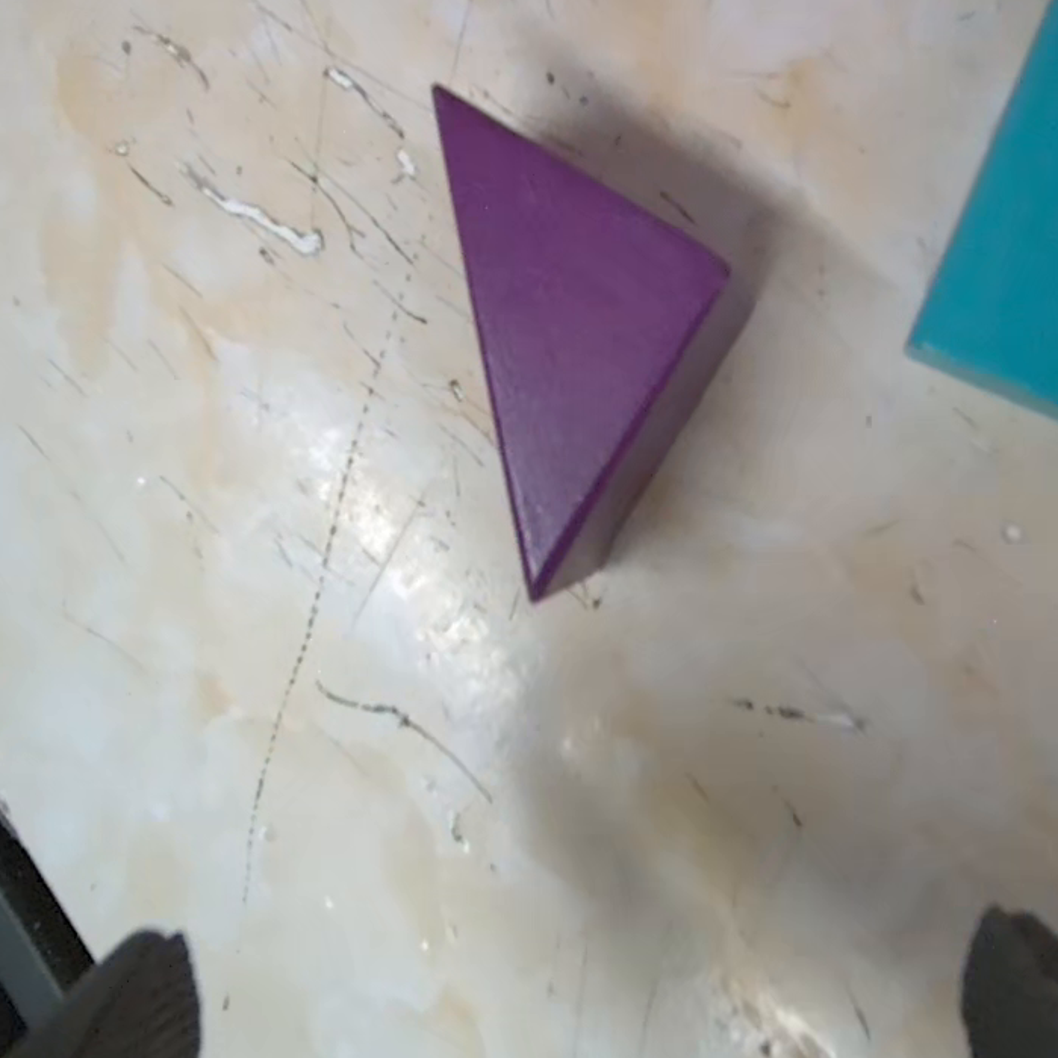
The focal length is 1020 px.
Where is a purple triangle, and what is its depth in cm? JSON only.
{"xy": [597, 292], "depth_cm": 11.4}
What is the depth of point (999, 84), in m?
0.131
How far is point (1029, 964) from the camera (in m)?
0.086
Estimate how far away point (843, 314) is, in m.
0.135
